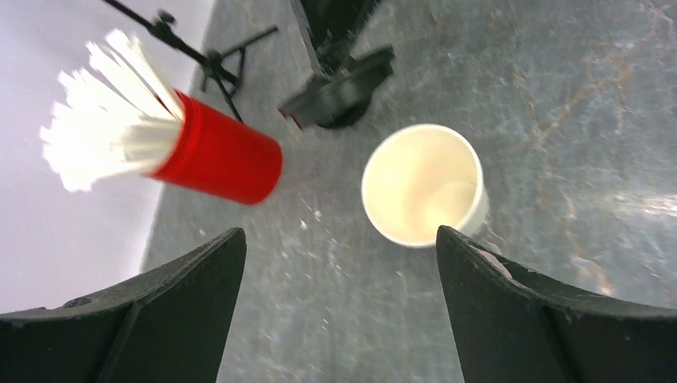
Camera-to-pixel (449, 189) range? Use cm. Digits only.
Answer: 33.7
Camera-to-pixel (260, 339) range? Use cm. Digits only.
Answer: 42.6
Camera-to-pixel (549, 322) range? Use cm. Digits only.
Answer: 6.8
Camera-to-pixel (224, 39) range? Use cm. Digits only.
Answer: 63.7
